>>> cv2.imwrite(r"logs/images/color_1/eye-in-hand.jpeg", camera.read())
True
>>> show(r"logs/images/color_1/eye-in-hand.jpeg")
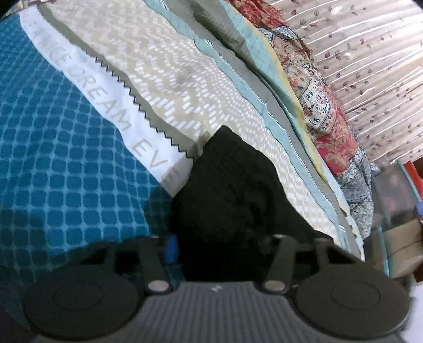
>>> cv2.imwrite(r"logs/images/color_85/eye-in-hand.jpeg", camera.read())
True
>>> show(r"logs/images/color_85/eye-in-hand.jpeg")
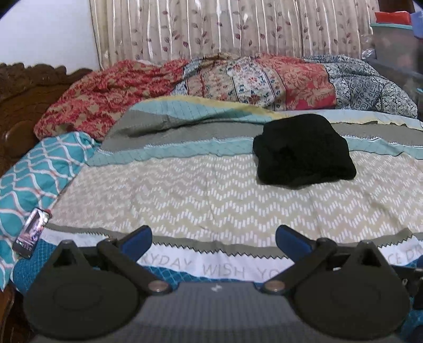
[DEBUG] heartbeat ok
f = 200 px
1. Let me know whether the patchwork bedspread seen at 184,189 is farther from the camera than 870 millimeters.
No
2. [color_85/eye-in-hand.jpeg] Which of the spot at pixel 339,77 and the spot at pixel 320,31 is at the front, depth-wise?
spot at pixel 339,77
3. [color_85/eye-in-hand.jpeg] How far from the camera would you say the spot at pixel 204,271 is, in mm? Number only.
257
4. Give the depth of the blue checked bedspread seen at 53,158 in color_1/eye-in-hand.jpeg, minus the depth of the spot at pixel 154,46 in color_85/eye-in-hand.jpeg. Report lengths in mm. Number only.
-987
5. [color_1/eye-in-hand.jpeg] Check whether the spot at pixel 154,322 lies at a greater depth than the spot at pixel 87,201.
No
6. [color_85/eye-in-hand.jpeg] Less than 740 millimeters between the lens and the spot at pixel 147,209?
Yes
